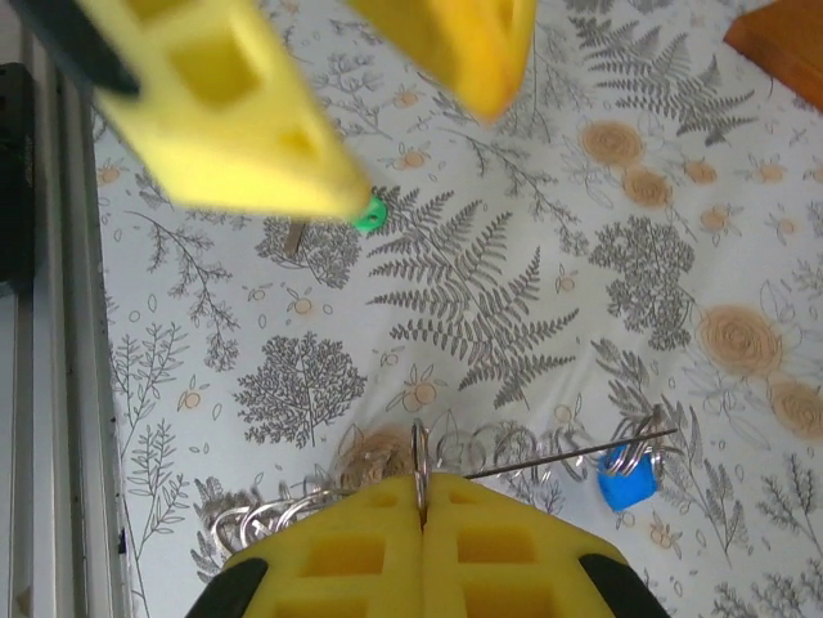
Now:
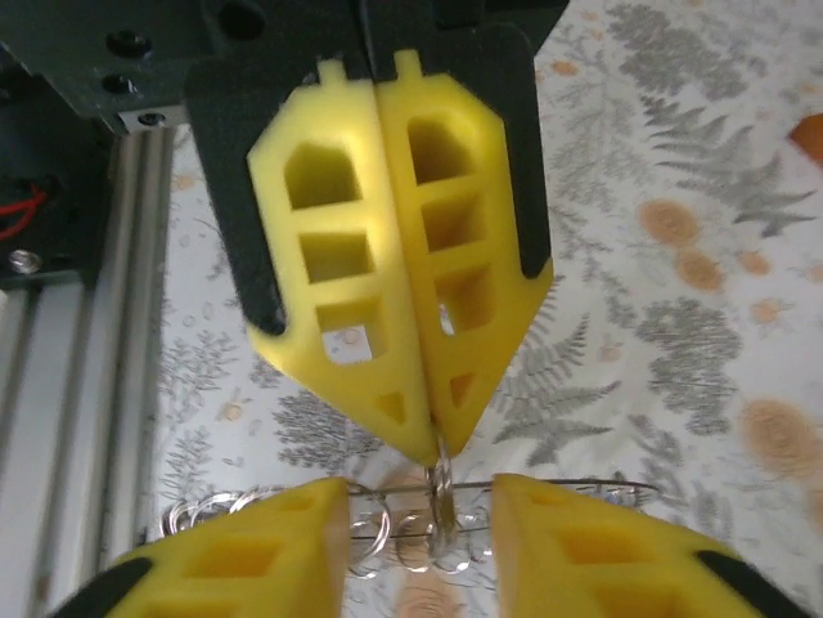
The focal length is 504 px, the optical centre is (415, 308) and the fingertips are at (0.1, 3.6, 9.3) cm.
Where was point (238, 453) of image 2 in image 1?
[203, 440]
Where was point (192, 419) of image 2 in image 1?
[151, 413]
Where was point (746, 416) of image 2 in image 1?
[705, 325]
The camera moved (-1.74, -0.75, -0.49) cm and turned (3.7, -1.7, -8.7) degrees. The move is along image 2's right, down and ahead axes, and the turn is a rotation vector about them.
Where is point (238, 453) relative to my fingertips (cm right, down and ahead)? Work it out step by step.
Same point in image 1: (203, 440)
Lens distortion: small
Without the rotation = (203, 440) rotated by (-3.7, 1.7, 8.7) degrees = (197, 440)
Shift in x = 197 - 238 = -41 px
Pixels from centre = 197 - 415 = -218 px
Depth = (focal length * move right - pixels from centre * move ahead) / shift = (504 * (-1.74) - (-218) * (-0.49)) / (-41) = (-876.96 - 106.82) / (-41) = -983.78 / (-41) = 24.0 cm
Right of the camera = (x - centre x) * depth / focal length = (238 - 415) * 24.0 / 504 = -8.4 cm
Down from the camera = (y - centre y) * depth / focal length = (453 - 308) * 24.0 / 504 = 6.9 cm
Offset = (right, down, depth) - fingertips = (-8.4, 6.9, 24.0) - (0.1, 3.6, 9.3) = (-8.5, 3.3, 14.7) cm
Between the fingers? no
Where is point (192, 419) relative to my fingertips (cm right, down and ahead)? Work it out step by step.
Same point in image 1: (151, 413)
Lens distortion: small
Without the rotation = (151, 413) rotated by (-3.7, 1.7, 8.7) degrees = (151, 405)
Shift in x = 151 - 192 = -41 px
Pixels from centre = 151 - 415 = -264 px
Depth = (focal length * move right - pixels from centre * move ahead) / shift = (504 * (-1.74) - (-264) * (-0.49)) / (-41) = (-876.96 - 129.36) / (-41) = -1006.32 / (-41) = 24.5 cm
Right of the camera = (x - centre x) * depth / focal length = (192 - 415) * 24.5 / 504 = -10.8 cm
Down from the camera = (y - centre y) * depth / focal length = (419 - 308) * 24.5 / 504 = 5.4 cm
Offset = (right, down, depth) - fingertips = (-10.8, 5.4, 24.5) - (0.1, 3.6, 9.3) = (-10.9, 1.8, 15.2) cm
Between the fingers? no
